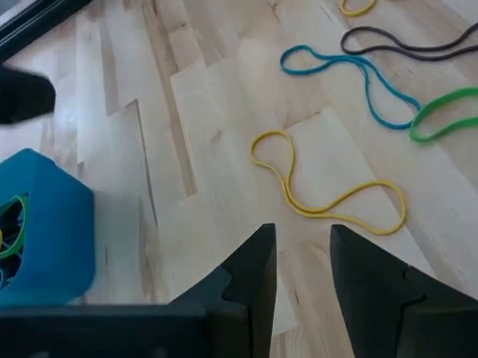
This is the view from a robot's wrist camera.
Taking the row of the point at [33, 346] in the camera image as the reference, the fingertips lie above it.
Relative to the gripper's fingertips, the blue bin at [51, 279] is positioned 17.7 cm left, 9.5 cm down and 10.1 cm forward.
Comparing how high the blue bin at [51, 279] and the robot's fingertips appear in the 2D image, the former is lower.
